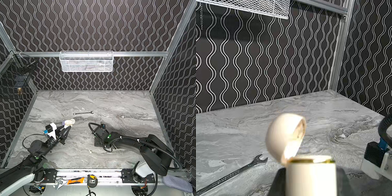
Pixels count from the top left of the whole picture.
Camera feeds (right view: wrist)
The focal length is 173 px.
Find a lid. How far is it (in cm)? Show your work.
Location: (285, 134)
Edge pixels: (274, 158), (295, 114)
Span in pixels = √((295 − 274)² + (158 − 114)²) = 49 px
Real span ≈ 2.4 cm
Depth = focal length × real span / span in pixels = 173 × 2.4 / 49 = 8.5 cm
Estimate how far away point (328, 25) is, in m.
0.874
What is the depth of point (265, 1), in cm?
47.7
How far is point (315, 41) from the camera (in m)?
0.843
